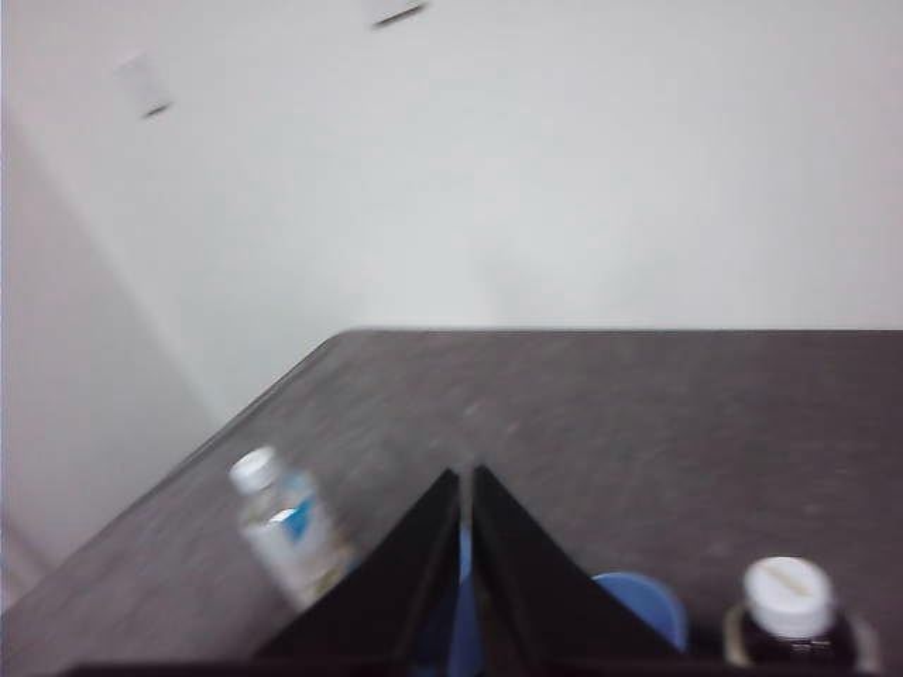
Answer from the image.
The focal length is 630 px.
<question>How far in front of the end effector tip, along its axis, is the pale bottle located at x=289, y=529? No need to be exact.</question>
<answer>~29 cm</answer>
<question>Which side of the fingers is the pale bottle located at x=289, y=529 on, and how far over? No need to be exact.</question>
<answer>left: 13 cm</answer>
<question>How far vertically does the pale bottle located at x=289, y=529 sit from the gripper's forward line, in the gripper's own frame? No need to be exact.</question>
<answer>down: 23 cm</answer>
